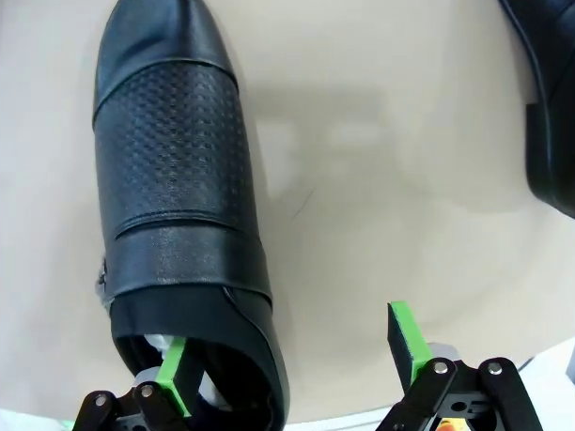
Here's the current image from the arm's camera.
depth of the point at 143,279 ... 120 mm
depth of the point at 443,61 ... 189 mm
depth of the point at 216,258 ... 129 mm
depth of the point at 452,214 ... 214 mm
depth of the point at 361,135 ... 199 mm
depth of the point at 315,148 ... 199 mm
